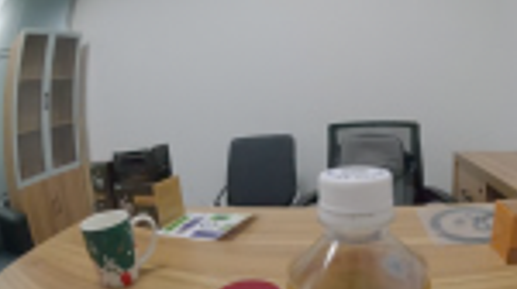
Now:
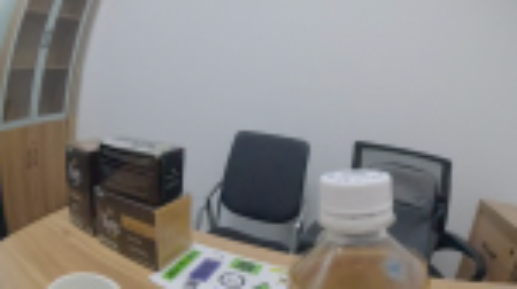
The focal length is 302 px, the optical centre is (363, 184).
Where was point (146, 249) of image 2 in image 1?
[151, 215]
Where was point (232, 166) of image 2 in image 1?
[232, 171]
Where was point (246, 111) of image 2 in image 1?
[236, 122]
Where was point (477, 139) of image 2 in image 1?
[447, 100]
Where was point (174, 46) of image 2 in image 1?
[162, 81]
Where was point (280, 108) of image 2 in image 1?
[264, 112]
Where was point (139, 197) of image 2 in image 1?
[143, 179]
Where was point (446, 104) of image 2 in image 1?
[410, 75]
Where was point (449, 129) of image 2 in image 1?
[418, 96]
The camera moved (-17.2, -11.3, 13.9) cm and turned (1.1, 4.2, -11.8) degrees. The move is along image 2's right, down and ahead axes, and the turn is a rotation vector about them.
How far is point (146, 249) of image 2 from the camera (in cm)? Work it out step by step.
In image 1: (151, 215)
Lens distortion: too large to triangulate
Estimated depth ≈ 33.0 cm
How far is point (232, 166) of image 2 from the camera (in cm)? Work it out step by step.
In image 1: (232, 171)
Lens distortion: too large to triangulate
Estimated depth ≈ 132.0 cm
